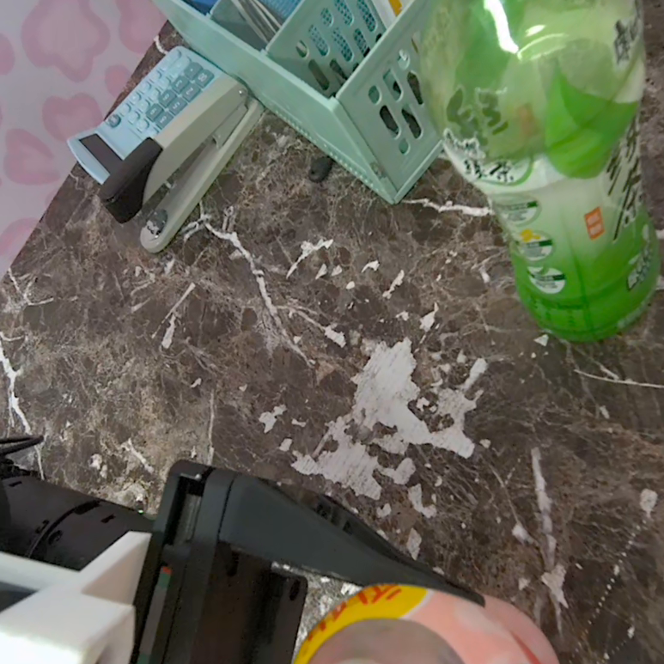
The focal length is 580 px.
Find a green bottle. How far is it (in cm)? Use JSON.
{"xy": [530, 45], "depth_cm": 15.8}
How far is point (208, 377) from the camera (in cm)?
44.1
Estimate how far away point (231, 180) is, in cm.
49.2
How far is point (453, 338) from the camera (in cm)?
34.9
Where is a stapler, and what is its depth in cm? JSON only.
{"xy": [169, 138], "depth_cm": 47.0}
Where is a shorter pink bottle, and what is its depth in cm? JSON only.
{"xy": [404, 643], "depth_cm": 13.4}
